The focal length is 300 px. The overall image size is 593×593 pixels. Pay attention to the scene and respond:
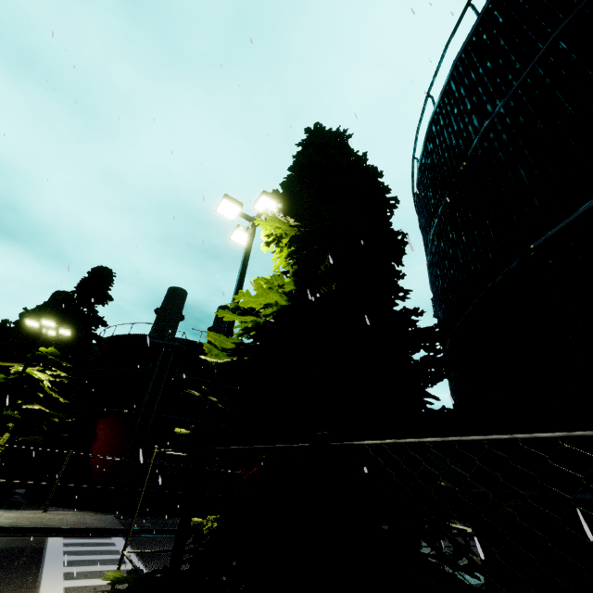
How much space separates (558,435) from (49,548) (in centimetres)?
1670

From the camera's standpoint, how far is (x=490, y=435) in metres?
3.76

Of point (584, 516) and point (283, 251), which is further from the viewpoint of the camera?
point (283, 251)

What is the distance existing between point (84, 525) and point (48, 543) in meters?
2.55

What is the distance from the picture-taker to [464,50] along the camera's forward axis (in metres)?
7.24

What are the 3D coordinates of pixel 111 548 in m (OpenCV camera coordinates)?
(-7.40, 10.07, 11.87)

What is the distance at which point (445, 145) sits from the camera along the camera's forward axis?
7.69 metres

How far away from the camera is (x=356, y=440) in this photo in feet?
13.9

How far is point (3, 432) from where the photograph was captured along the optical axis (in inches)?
692

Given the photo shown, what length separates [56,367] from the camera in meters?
20.5

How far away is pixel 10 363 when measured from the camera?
64.6 feet

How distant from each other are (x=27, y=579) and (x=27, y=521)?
787 cm

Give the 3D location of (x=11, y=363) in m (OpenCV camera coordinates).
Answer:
(-18.98, 4.47, 19.75)

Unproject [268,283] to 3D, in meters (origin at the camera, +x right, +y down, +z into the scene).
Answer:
(-0.51, -0.24, 5.32)

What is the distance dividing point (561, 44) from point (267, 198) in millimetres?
6578

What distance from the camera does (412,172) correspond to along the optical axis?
37.4ft

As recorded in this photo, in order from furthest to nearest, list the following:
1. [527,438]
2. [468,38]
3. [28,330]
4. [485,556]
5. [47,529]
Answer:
[28,330]
[47,529]
[468,38]
[485,556]
[527,438]

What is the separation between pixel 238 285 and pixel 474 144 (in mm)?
6439

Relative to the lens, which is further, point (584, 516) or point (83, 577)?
point (83, 577)

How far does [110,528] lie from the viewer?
1386 centimetres

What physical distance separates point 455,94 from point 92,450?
90.5 feet

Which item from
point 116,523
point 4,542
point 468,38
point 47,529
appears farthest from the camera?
point 116,523

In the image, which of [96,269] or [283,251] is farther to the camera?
[96,269]
